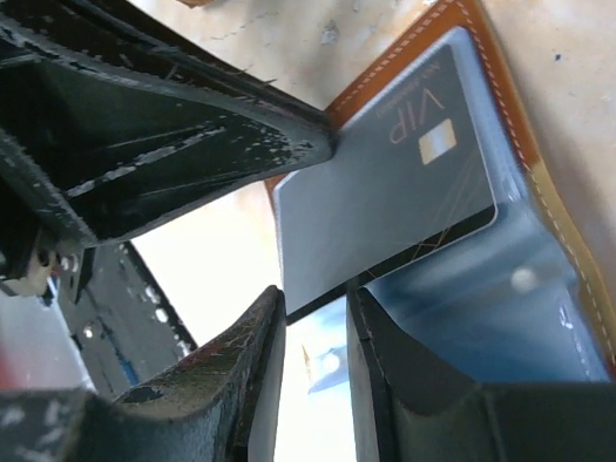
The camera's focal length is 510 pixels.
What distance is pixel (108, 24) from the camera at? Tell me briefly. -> 13.3 centimetres.
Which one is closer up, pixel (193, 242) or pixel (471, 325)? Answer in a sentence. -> It looks like pixel (471, 325) is nearer.
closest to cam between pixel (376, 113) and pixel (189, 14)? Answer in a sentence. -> Pixel (376, 113) is closer.
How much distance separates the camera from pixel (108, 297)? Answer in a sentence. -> I'd say 34.4 centimetres.
